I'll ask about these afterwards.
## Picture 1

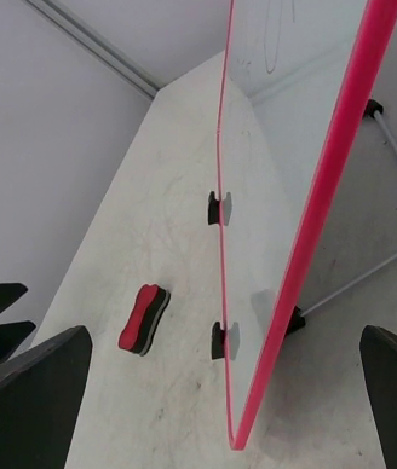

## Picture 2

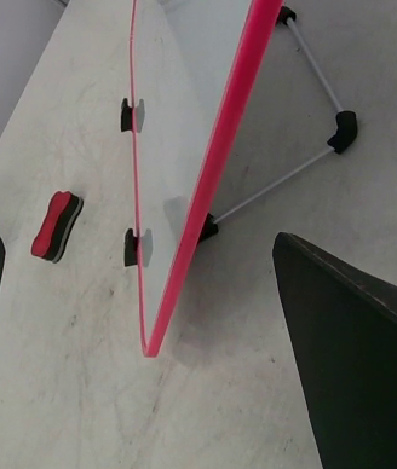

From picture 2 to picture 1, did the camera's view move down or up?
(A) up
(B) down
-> A
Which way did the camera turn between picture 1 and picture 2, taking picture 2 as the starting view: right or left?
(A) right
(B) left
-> B
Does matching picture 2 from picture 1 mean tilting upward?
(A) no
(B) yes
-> A
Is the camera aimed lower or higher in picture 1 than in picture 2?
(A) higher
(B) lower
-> A
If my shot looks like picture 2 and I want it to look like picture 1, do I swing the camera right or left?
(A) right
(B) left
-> B
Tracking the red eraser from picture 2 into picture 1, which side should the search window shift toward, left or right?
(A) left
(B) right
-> B
